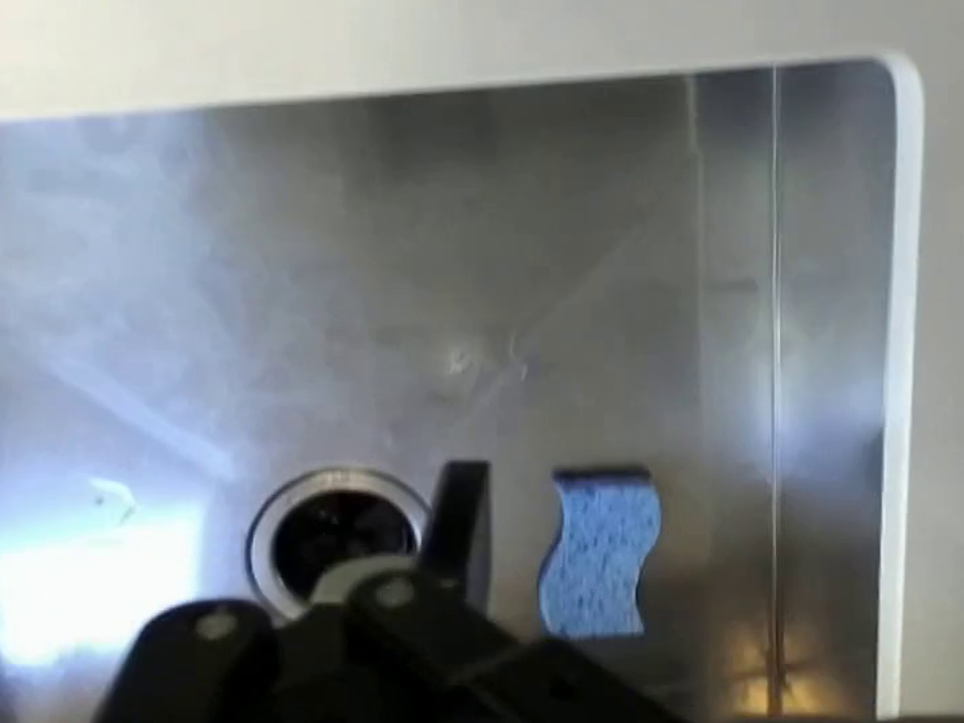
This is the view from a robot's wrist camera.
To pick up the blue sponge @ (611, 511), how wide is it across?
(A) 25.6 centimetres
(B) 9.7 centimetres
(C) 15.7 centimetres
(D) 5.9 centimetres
(D) 5.9 centimetres

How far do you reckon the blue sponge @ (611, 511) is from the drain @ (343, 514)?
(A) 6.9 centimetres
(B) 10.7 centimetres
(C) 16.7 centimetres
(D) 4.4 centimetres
(C) 16.7 centimetres

